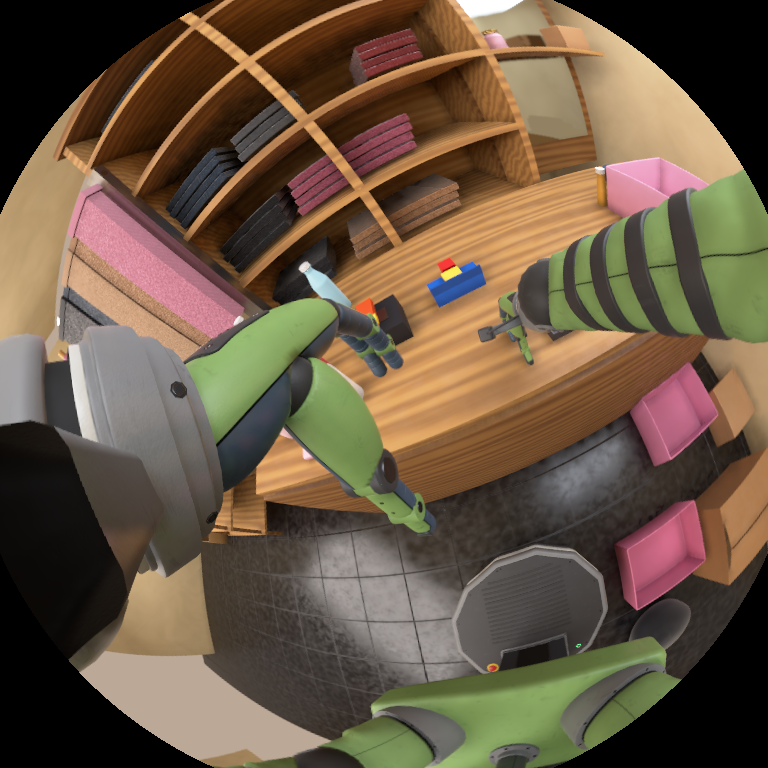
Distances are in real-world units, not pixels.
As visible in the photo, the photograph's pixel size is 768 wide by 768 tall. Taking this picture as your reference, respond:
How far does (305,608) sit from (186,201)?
2.355m

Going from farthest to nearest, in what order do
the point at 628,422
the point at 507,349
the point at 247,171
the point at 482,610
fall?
the point at 628,422, the point at 482,610, the point at 247,171, the point at 507,349

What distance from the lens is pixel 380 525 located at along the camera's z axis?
4.211ft

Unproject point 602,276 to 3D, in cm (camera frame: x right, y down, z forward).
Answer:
(13.4, -6.6, 10.4)

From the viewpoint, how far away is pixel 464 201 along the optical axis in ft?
2.923

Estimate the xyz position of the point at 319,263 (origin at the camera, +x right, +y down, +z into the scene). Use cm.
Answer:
(-28.5, -53.2, 100.6)

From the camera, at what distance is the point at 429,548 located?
1093 millimetres

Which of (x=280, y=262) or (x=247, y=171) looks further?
(x=280, y=262)

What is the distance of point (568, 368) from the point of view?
0.388 metres

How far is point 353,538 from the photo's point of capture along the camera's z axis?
1.320 metres

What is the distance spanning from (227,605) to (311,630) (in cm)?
128.3

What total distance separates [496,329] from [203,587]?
12.177 feet

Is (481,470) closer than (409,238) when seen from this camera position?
Yes

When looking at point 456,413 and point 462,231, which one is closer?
point 456,413

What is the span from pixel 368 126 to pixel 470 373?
4.333 ft

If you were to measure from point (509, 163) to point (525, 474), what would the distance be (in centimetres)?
143.9

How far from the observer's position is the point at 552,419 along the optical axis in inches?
21.14

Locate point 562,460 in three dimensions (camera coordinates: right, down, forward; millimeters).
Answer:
(850, 364, 959)

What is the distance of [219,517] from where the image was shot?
132.0 cm

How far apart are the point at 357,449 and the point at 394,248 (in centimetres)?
95.6

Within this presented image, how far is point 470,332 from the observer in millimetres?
539

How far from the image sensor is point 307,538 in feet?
4.820

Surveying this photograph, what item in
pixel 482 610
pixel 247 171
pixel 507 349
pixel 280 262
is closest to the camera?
pixel 507 349
